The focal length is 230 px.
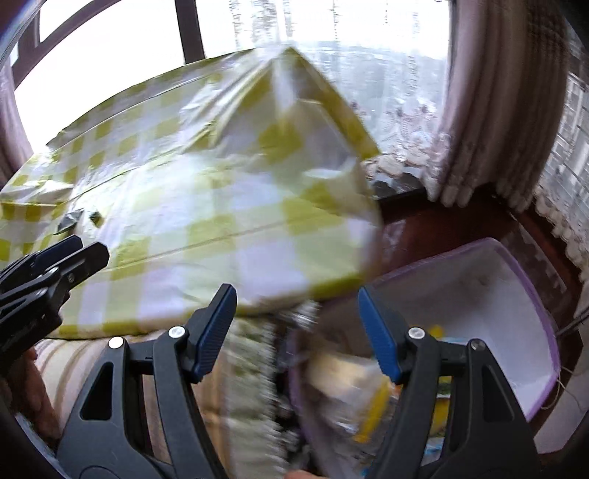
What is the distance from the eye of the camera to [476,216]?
3.466ft

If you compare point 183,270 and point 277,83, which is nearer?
point 183,270

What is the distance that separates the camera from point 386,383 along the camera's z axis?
5.27 inches

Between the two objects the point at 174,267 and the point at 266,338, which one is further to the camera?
the point at 174,267

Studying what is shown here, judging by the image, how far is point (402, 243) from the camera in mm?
1013

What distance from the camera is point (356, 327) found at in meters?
0.286

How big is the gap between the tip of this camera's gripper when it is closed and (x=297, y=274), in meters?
0.068

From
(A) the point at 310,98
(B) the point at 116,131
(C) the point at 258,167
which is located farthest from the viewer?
(B) the point at 116,131

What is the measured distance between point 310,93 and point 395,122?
0.766 metres

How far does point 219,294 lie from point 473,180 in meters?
1.181

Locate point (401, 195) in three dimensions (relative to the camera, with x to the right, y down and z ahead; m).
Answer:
(0.507, -0.169, 1.024)

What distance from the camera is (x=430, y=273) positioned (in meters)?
0.243

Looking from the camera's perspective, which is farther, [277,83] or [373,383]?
[277,83]

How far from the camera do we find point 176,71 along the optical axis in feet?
1.449

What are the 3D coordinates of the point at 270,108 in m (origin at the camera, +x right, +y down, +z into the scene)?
(-0.039, -0.170, 0.283)

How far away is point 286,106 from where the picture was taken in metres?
0.264

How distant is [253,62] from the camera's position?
0.314 meters

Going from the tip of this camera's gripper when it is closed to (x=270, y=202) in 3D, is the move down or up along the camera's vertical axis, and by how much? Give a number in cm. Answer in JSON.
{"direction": "up", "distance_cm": 6.8}

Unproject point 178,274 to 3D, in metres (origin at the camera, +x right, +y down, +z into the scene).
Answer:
(-0.119, 0.045, 0.202)

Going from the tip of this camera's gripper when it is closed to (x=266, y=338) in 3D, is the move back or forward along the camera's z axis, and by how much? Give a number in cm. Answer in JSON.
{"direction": "forward", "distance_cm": 4.2}

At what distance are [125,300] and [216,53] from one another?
747mm

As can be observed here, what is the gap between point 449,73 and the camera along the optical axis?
63.4cm

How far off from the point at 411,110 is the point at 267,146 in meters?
0.847

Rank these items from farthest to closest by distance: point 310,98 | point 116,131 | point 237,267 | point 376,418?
point 116,131, point 310,98, point 237,267, point 376,418

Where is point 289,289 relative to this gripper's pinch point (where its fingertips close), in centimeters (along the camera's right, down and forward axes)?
(-0.9, 1.4, 5.9)

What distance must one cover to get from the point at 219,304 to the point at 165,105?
55.0cm

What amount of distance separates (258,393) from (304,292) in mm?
92
